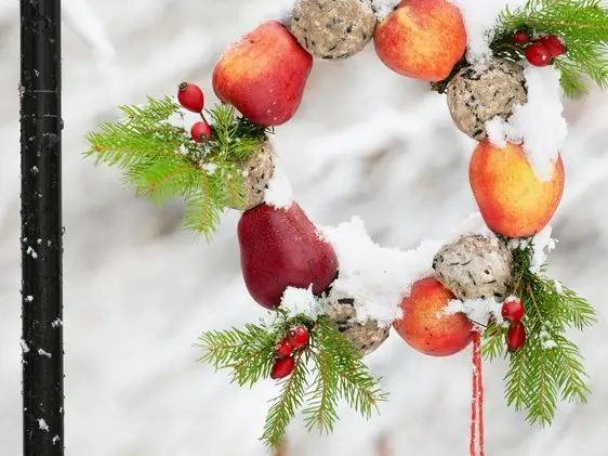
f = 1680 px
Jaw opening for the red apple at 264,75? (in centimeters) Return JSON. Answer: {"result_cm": 7.0}
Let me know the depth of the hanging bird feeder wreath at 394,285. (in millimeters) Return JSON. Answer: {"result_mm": 1261}
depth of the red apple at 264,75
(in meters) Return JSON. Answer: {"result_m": 1.205}
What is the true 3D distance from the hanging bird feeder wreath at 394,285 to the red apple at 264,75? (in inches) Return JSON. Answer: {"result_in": 7.5}
